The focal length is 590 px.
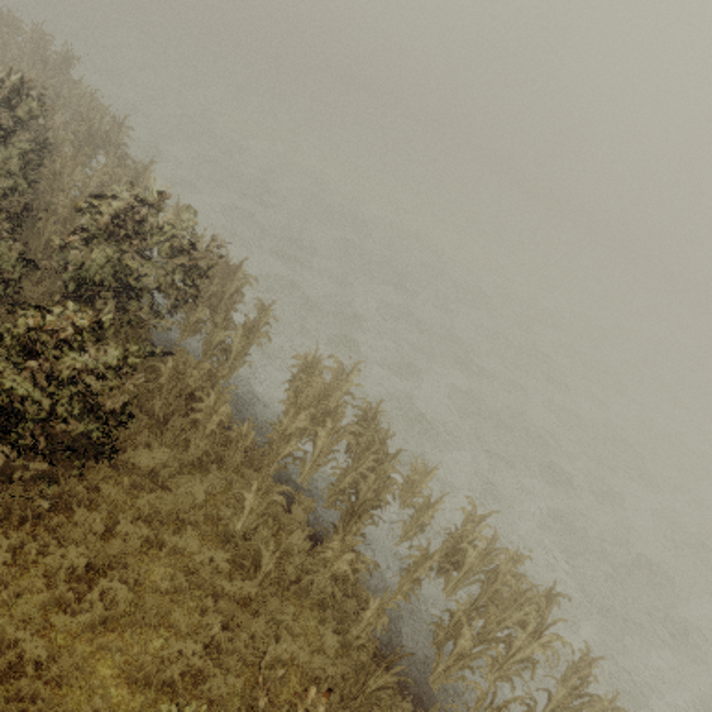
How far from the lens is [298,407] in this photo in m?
12.2

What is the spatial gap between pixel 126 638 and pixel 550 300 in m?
31.3

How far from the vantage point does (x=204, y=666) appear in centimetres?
762

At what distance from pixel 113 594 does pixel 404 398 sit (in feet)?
34.8

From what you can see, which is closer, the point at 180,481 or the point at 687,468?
the point at 180,481

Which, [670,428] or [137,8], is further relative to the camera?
[137,8]

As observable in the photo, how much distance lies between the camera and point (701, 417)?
29676 millimetres

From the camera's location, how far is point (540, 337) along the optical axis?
91.4ft

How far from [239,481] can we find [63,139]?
1213 centimetres

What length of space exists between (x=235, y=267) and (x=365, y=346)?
5.32 m

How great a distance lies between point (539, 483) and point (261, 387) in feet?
27.5

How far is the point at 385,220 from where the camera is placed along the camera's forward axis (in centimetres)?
3192

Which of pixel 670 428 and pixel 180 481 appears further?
pixel 670 428

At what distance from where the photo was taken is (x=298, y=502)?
11164 millimetres

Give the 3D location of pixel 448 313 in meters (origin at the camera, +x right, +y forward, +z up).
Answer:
(3.79, 24.57, 1.71)

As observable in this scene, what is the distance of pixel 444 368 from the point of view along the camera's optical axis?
20016mm

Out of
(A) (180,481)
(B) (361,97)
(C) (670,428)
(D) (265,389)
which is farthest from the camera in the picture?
(B) (361,97)

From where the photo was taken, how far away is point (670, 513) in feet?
62.8

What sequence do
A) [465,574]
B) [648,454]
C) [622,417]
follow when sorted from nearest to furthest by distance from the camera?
[465,574]
[648,454]
[622,417]

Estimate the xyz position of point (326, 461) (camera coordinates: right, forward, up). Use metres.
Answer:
(-0.60, 11.77, -2.13)

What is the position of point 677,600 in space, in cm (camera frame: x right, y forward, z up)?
(829, 1516, -631)
